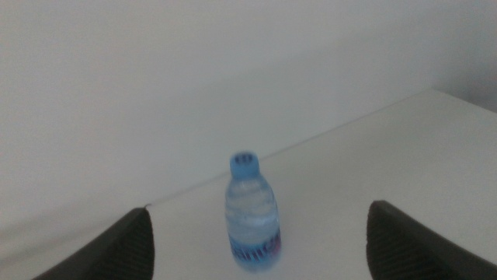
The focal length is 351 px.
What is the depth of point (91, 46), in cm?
42.0
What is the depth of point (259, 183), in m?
0.384
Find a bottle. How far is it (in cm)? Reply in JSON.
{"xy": [252, 214], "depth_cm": 38.1}
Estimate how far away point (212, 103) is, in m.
0.536
